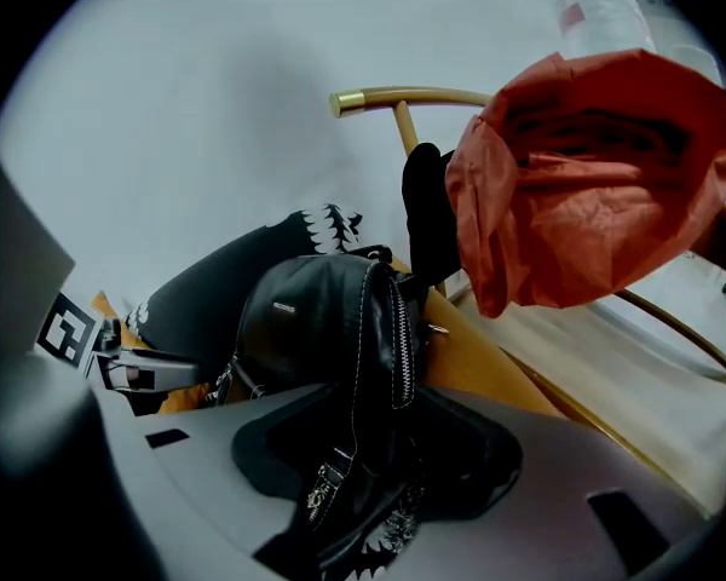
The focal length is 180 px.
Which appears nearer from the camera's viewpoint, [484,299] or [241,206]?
[484,299]

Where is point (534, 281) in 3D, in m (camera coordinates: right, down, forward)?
(0.089, -0.005, 0.073)

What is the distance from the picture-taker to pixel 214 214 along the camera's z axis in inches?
11.00

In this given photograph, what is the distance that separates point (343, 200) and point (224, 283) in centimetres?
26.1

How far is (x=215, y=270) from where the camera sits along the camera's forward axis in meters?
0.284

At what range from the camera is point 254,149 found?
247 mm

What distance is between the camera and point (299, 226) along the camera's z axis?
0.282 metres

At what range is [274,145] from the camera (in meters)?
0.252

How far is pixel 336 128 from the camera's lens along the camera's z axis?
0.851 ft

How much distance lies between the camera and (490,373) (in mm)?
112

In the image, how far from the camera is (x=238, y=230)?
304 mm

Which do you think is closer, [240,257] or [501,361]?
[501,361]

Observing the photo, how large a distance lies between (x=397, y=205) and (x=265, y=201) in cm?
25.0

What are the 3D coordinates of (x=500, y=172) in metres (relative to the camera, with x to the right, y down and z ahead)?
(0.053, -0.047, 0.053)

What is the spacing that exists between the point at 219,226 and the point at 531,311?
58.8 centimetres

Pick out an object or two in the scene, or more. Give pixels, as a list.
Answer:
- silver zipper (403,334)

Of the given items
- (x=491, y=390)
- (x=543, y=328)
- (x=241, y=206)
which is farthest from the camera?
(x=241, y=206)

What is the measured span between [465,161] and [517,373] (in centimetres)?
14.7
